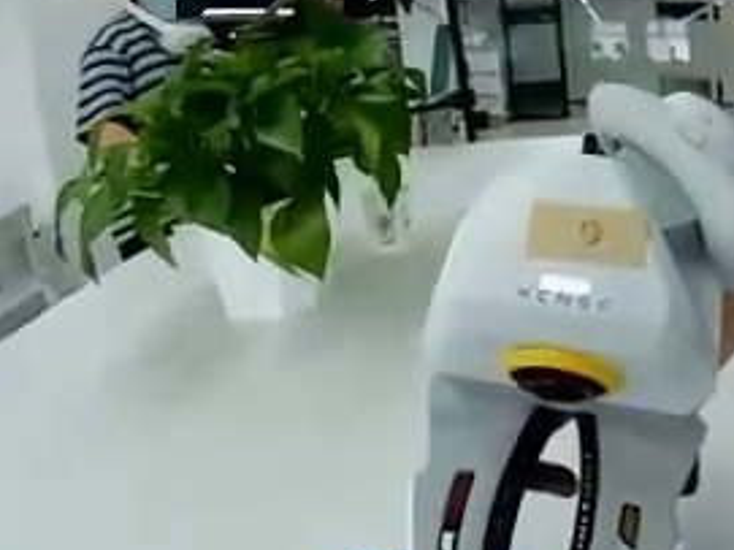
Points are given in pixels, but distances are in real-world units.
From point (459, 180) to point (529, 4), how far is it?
547.8 centimetres

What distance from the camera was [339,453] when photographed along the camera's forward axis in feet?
1.229

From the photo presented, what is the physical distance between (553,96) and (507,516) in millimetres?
6430

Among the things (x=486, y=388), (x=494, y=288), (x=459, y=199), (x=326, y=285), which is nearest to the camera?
(x=494, y=288)

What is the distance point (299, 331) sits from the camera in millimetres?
587

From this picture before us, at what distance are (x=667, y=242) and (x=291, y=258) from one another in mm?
443

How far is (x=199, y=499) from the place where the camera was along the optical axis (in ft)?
1.170

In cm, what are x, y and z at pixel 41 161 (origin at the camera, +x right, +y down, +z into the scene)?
(-174.5, -66.0, 265.6)

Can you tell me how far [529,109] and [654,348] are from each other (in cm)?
646.3

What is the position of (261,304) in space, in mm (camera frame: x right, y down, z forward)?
(-118, 30, 631)

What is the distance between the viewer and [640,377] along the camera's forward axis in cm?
11.2

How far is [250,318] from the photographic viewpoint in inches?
25.48

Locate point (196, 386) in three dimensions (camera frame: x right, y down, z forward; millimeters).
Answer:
(-164, 98, 518)

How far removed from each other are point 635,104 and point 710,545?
0.762 feet

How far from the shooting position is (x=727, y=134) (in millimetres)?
105

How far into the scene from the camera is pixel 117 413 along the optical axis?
50.4 centimetres

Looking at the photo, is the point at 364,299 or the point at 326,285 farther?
the point at 326,285

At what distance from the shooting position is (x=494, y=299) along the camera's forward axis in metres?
0.115

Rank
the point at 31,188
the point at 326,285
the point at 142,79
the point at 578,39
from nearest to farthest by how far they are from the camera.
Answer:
the point at 326,285
the point at 142,79
the point at 31,188
the point at 578,39

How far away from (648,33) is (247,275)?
6.134 metres

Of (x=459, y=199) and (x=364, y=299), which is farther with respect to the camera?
(x=459, y=199)

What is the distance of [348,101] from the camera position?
0.525 metres

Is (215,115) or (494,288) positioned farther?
(215,115)
